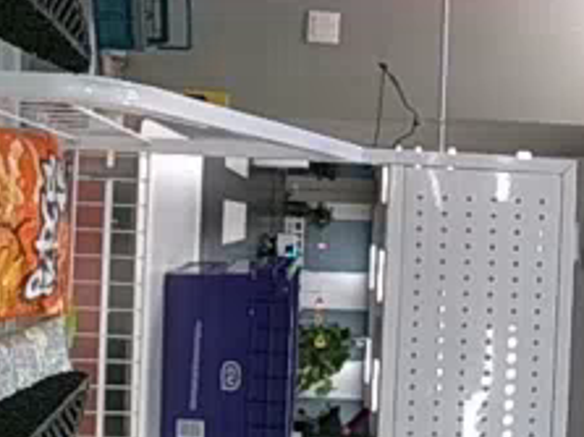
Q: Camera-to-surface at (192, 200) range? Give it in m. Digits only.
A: 1.7
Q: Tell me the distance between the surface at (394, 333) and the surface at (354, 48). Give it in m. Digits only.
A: 1.8
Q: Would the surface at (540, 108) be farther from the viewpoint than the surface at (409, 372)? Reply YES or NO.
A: YES
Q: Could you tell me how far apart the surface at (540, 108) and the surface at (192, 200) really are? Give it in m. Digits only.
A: 1.4
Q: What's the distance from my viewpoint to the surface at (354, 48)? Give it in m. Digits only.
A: 2.2
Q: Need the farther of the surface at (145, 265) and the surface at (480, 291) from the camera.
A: surface at (145, 265)
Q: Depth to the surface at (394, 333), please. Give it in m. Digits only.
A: 0.6
